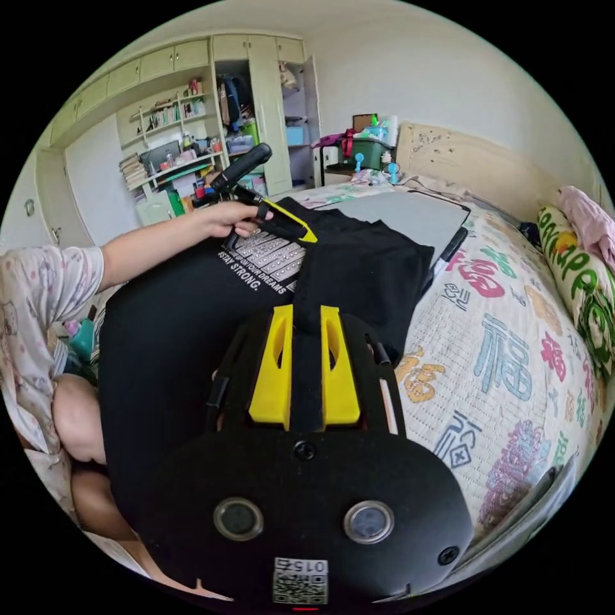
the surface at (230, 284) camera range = 0.454 metres
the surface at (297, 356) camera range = 0.304 metres
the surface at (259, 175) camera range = 2.745 metres
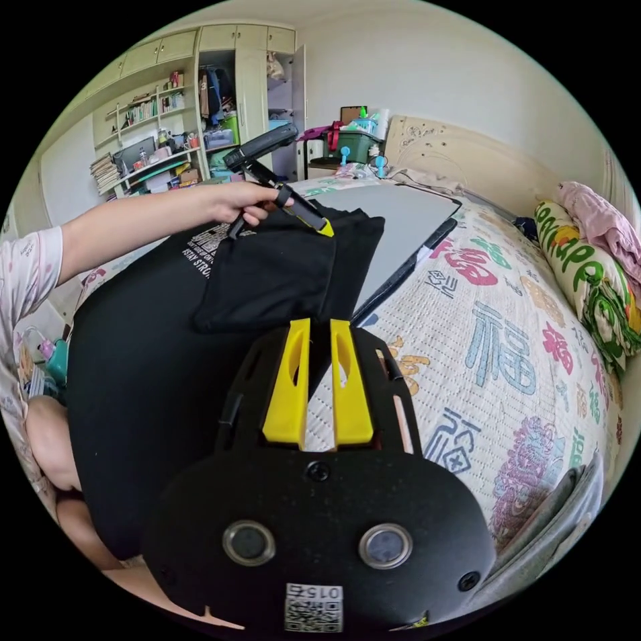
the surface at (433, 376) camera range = 0.253 metres
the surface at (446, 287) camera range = 0.392 metres
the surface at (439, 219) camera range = 0.709 metres
